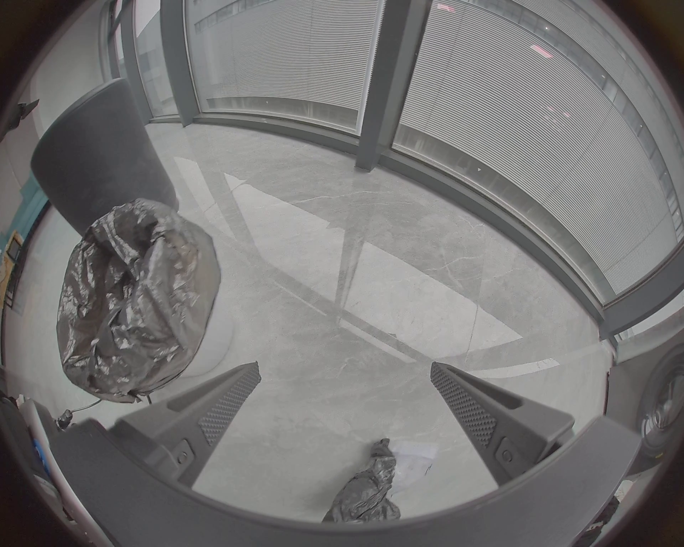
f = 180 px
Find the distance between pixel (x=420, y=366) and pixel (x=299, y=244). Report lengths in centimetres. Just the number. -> 37.3
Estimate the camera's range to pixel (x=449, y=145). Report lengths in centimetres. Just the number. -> 51.1
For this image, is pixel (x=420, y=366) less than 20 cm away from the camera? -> No.
